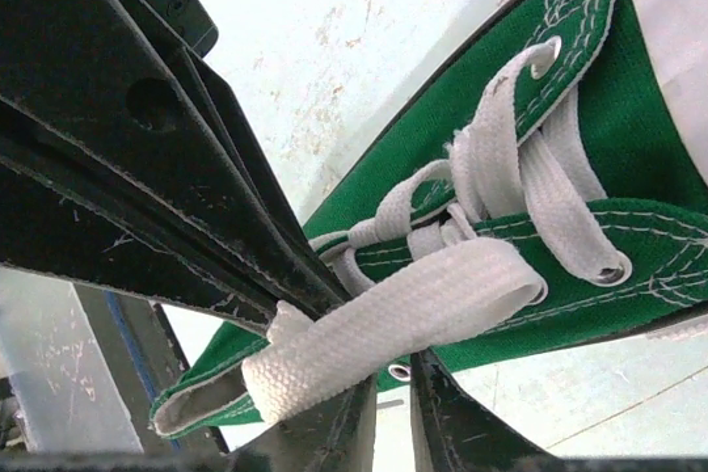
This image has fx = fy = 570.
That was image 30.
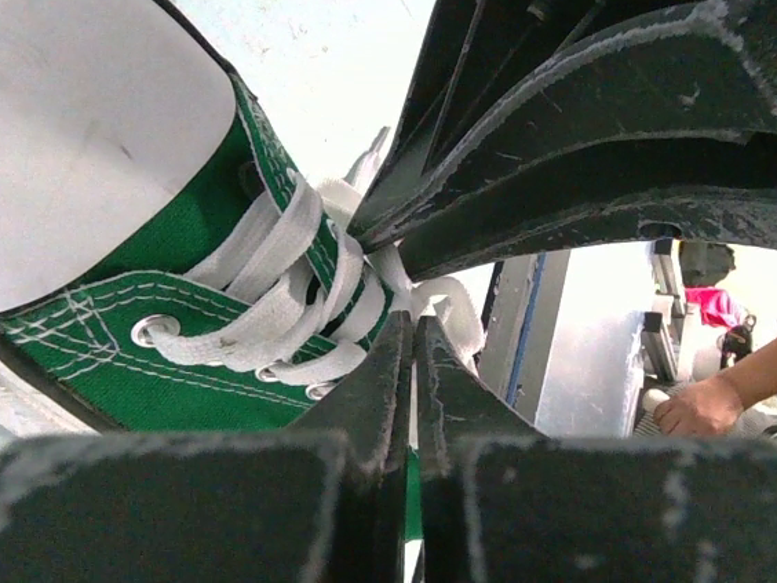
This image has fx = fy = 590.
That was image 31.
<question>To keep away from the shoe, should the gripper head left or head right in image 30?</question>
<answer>left</answer>
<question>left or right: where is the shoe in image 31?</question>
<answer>left</answer>
